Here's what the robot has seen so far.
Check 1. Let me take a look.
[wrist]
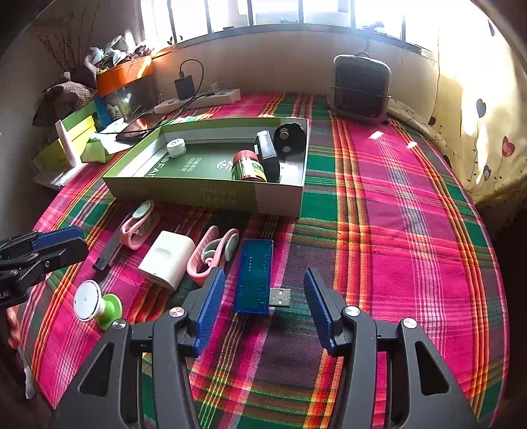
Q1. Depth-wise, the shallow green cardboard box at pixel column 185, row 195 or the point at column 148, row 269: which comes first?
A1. The point at column 148, row 269

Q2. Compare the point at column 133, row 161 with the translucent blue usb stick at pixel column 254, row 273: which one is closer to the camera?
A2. The translucent blue usb stick at pixel column 254, row 273

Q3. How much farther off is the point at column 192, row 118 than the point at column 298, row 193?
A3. 237 millimetres

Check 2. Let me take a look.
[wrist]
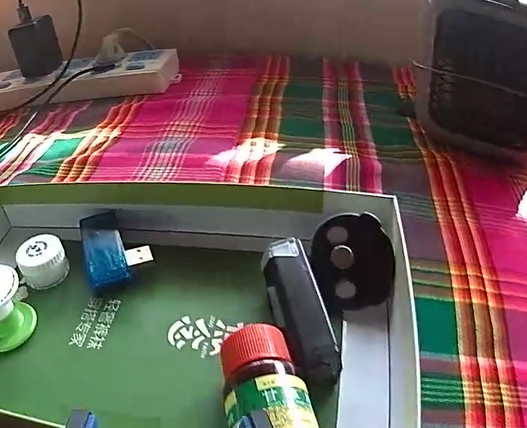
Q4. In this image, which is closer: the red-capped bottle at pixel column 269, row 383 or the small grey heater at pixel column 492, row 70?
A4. The red-capped bottle

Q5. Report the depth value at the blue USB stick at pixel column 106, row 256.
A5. 228 millimetres

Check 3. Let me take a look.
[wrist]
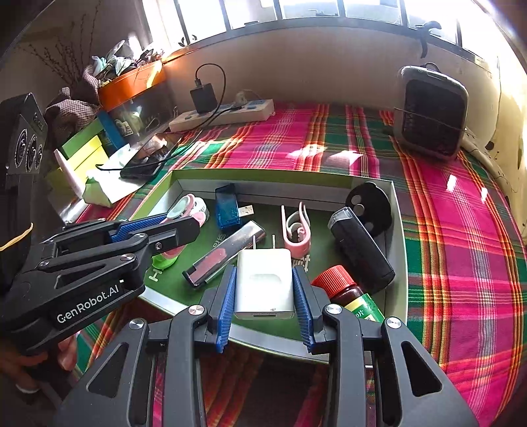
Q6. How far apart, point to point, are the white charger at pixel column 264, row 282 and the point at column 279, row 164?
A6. 180 millimetres

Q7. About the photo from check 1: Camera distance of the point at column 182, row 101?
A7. 455 millimetres

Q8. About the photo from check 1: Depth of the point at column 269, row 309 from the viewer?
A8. 125 millimetres

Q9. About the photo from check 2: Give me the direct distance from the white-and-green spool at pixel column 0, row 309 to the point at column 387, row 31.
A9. 481 millimetres

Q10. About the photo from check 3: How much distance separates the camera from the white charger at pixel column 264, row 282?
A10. 108 millimetres

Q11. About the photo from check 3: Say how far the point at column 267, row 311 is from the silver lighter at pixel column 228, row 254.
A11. 73 millimetres

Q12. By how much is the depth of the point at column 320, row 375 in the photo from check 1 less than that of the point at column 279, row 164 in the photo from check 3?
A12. 160 millimetres

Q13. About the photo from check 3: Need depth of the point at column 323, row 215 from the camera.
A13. 183 millimetres

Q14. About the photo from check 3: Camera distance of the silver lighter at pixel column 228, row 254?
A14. 161 millimetres

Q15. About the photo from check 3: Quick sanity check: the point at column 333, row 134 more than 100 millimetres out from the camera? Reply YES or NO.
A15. YES

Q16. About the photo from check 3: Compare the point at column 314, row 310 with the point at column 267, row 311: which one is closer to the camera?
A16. The point at column 314, row 310

